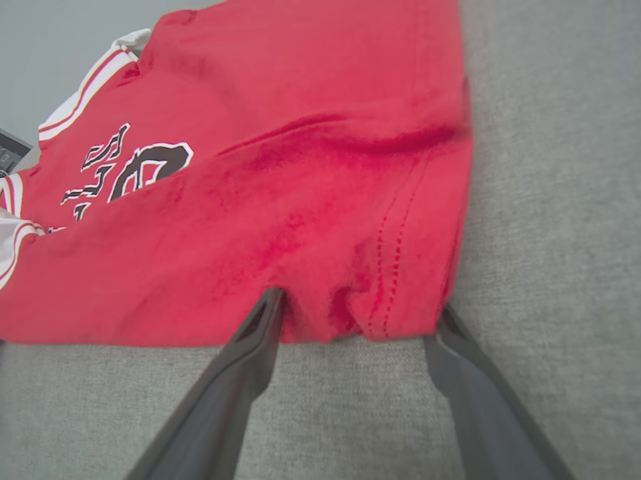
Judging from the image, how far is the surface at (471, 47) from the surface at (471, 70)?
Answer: Around 0.5 inches
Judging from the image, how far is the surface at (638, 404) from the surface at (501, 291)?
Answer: Around 1.4 inches
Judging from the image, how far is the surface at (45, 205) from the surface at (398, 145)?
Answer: Around 11.4 inches
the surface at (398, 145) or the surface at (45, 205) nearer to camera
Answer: The surface at (398, 145)
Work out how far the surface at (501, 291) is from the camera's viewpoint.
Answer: Around 3.2 inches
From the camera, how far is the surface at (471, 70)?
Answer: Around 4.2 inches
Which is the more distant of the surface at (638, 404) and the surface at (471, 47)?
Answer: The surface at (471, 47)
